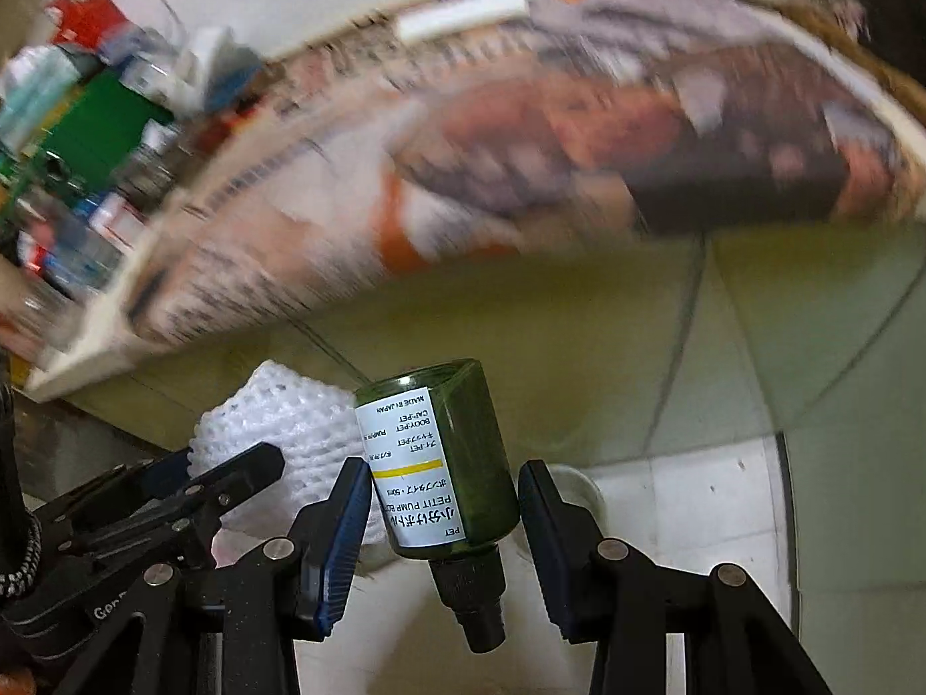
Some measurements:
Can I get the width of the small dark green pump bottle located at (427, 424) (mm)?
Best guess: 36mm.
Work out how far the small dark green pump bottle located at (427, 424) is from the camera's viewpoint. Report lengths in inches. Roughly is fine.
About 4in from the camera.
